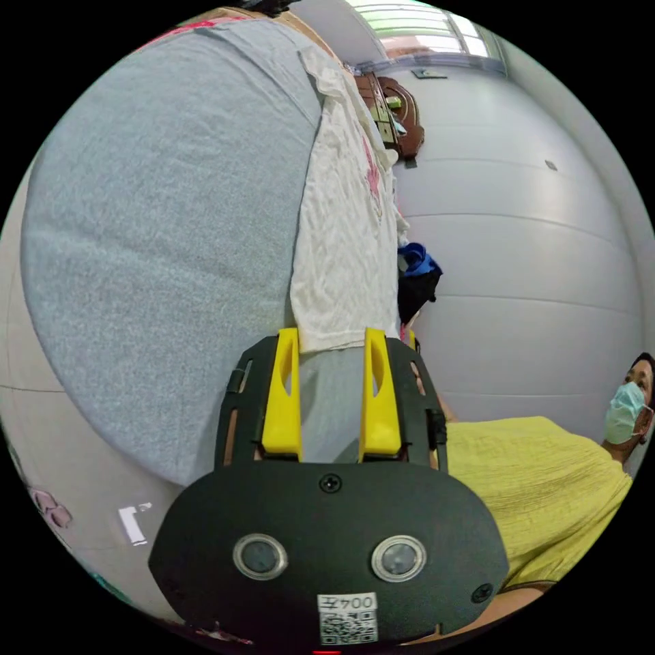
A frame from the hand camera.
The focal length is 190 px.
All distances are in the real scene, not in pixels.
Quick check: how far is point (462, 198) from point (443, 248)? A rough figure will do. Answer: My estimate is 504 mm.
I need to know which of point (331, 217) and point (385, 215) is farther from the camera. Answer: Point (385, 215) is farther.
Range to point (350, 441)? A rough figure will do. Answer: I'd estimate 393 mm.
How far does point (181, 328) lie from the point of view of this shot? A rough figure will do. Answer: Looks like 104 mm.
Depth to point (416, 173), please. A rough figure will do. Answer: I'd say 1244 mm.
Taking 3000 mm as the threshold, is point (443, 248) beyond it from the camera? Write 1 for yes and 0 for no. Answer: 0
